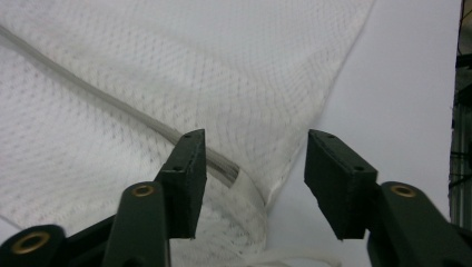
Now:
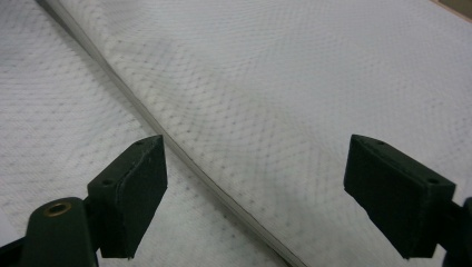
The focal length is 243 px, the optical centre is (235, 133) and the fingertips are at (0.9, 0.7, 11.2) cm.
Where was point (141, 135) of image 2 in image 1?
[30, 67]
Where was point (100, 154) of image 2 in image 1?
out of view
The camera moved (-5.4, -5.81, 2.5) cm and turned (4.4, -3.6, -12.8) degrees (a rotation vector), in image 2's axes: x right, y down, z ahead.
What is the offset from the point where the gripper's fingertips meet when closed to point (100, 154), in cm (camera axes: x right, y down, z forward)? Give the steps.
Same point in image 1: out of view, so can't triangulate
Depth by eye ~ 14.2 cm
Right of the camera = (x - centre x) * depth / focal length = (100 - 235) * 14.2 / 243 = -7.9 cm
Down from the camera = (y - centre y) * depth / focal length = (154 - 133) * 14.2 / 243 = 1.2 cm
From the fingertips = (right, down, depth) - fingertips = (-7.9, 1.2, 14.2) - (0.9, 0.7, 11.2) = (-8.8, 0.5, 3.0) cm
Between the fingers? no
